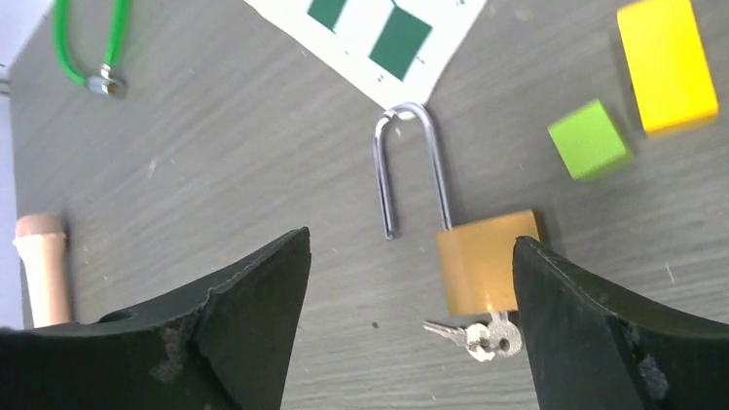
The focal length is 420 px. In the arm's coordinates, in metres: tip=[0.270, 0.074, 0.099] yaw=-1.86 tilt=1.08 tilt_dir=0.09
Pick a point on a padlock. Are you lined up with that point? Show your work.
Padlock: at (487, 274)
Where the gripper would land if it went straight down: (491, 240)
Gap right in the picture: about -0.002 m
Gap up in the picture: about -0.016 m
Picture right, in the arm's axes = (cos(yaw), sin(yaw)) = (cos(-1.86), sin(-1.86)) = (-0.285, -0.958)
Picture up, in the arm's axes = (-sin(yaw), cos(yaw)) = (0.958, -0.285)
Move = gap right * picture right + gap up * picture up = -0.002 * (-0.285, -0.958) + (-0.016) * (0.958, -0.285) = (-0.015, 0.006) m
New position = tip + move = (0.270, 0.074) + (-0.015, 0.006) = (0.255, 0.080) m
Length of the move = sqrt((-0.015)^2 + 0.006^2) = 0.016 m
Lined up (within 0.02 m)? 0.016 < 0.02, so yes
